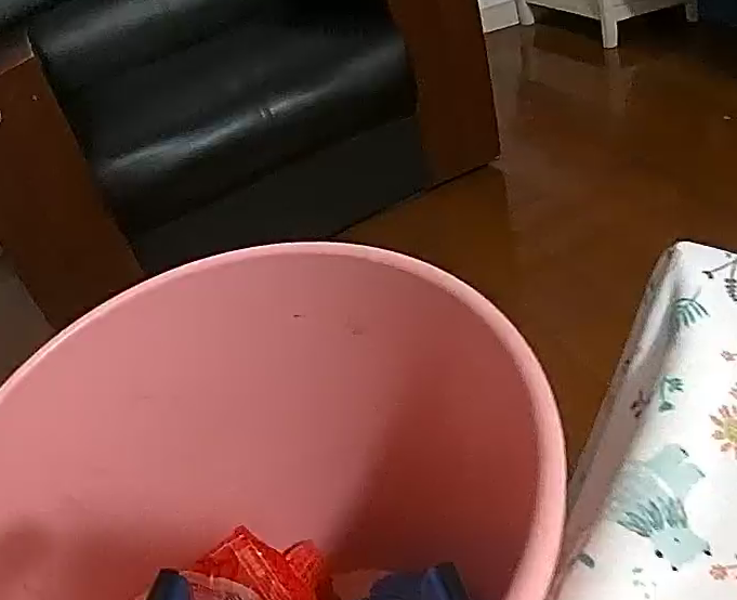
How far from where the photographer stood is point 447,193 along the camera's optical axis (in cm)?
129.9

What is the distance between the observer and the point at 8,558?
0.225m

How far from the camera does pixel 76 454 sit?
267mm

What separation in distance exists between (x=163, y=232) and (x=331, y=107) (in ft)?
1.100

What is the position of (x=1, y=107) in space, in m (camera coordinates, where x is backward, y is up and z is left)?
(-0.818, 0.294, 0.506)

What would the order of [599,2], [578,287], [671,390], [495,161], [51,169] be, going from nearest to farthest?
[671,390] → [51,169] → [578,287] → [495,161] → [599,2]

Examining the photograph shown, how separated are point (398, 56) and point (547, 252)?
409 millimetres

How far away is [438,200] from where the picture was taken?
1284 mm

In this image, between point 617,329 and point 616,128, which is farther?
point 616,128

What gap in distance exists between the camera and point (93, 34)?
121.2cm

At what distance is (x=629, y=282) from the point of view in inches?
39.63

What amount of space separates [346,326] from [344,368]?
2.5 centimetres

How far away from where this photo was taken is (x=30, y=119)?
845mm

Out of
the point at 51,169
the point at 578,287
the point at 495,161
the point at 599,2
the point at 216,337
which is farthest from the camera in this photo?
the point at 599,2

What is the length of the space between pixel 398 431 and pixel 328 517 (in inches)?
3.61

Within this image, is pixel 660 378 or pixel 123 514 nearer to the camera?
pixel 660 378

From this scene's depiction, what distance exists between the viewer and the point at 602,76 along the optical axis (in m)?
1.628

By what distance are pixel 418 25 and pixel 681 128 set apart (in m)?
0.676

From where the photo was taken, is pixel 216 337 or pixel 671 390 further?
pixel 216 337

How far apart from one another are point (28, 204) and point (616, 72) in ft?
4.769

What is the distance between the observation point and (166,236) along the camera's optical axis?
1.044 m

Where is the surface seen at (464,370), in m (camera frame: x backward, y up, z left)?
(-0.229, -0.024, -0.034)

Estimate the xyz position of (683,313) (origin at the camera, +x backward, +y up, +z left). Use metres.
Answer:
(-0.233, -0.001, -0.119)
